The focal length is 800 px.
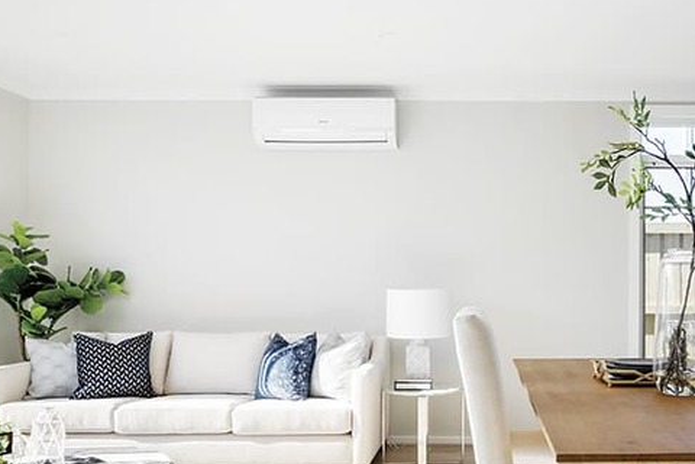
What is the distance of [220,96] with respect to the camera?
600 cm

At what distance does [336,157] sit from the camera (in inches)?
229

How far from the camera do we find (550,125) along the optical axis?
5.55 m

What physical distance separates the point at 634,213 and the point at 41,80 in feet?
13.6

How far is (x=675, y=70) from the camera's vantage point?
4.88m

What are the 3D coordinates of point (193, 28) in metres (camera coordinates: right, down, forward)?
(-0.79, -1.07, 4.57)

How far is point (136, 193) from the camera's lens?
20.0 feet

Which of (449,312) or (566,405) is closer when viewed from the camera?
(566,405)

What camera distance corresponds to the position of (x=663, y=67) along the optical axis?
4.82 metres

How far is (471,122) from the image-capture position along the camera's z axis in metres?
5.66

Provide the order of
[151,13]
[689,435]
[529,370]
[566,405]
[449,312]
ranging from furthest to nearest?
[449,312], [151,13], [529,370], [566,405], [689,435]

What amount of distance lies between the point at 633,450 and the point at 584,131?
4253 millimetres

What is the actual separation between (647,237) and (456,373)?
1679mm

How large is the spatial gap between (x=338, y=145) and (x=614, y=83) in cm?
195

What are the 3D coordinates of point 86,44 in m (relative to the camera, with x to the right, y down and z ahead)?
(-1.44, -1.05, 4.99)

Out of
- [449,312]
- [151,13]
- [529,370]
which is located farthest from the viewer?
[449,312]

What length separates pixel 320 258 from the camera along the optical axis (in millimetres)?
5803

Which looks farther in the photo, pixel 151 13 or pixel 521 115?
pixel 521 115

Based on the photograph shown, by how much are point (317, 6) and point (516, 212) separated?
2182 millimetres

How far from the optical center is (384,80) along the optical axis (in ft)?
18.0

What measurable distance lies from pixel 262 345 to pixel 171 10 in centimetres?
218

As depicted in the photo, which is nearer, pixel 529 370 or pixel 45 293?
pixel 529 370

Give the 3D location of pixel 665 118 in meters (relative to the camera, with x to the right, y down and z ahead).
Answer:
(2.22, -0.80, 5.34)
